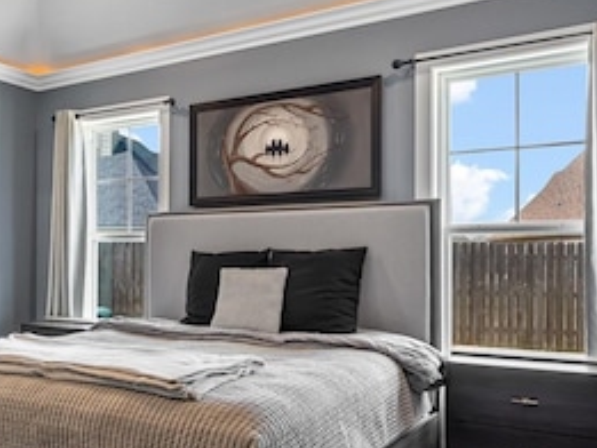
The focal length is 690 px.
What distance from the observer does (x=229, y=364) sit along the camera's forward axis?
7.74 ft

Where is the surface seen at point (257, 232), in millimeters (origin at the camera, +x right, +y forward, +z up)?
(-268, 4179, -53)

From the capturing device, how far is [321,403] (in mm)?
2239

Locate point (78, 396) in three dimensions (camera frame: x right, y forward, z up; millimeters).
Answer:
(-703, 2085, -555)

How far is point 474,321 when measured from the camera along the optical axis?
3846 mm

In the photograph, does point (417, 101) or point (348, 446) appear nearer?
point (348, 446)

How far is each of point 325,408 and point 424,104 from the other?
2.17 meters

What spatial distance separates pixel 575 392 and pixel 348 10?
7.71 ft

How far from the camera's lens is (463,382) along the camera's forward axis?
10.5ft

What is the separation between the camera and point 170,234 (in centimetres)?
442

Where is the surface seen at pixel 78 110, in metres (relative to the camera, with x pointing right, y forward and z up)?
(-1.64, 4.97, 0.85)

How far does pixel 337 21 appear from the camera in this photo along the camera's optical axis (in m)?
4.21

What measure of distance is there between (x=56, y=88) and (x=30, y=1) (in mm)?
796

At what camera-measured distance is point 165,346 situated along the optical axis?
3054 millimetres

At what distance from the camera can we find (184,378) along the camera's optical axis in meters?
2.04

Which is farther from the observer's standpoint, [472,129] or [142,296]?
[142,296]

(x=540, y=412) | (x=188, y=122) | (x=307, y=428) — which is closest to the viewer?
(x=307, y=428)

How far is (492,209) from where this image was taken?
3874 mm

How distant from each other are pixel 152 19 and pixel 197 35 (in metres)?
0.32

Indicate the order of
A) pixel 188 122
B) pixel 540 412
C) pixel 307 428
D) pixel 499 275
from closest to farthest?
pixel 307 428, pixel 540 412, pixel 499 275, pixel 188 122

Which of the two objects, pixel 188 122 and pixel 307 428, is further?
pixel 188 122

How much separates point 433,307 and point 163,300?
1.66 m

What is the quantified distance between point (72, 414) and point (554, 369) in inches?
80.4
